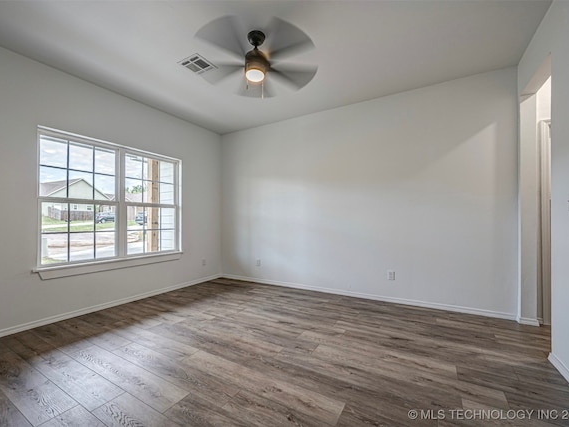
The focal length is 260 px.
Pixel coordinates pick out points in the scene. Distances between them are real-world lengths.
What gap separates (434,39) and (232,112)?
2.70 m

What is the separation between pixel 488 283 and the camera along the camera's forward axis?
3.09 meters

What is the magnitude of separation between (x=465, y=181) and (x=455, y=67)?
1295 millimetres

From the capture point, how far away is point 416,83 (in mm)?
3298

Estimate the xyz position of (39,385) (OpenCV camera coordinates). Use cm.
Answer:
(-169, 118, 167)

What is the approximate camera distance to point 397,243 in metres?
3.56

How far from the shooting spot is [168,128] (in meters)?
4.02

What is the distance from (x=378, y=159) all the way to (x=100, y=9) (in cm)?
339

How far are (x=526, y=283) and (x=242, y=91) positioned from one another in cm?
388

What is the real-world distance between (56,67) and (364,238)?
4311 millimetres

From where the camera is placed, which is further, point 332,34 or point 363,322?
point 363,322

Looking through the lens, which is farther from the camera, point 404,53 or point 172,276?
point 172,276

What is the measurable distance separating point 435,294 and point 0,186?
195 inches

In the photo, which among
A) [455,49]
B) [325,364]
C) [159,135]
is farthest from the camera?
[159,135]

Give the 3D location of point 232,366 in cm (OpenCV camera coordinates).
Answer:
(-41, 118, 196)

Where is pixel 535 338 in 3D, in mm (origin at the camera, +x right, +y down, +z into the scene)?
(2335, 1169, 2529)

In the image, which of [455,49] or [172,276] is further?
[172,276]

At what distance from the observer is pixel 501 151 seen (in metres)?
3.05

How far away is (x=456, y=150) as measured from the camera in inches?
128

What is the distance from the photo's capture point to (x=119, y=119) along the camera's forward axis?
3.35 m

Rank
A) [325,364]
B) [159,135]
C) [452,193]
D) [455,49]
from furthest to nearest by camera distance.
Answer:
[159,135] > [452,193] > [455,49] > [325,364]

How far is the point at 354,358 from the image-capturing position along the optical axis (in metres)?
2.12

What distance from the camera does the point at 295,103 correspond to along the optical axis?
3757 millimetres
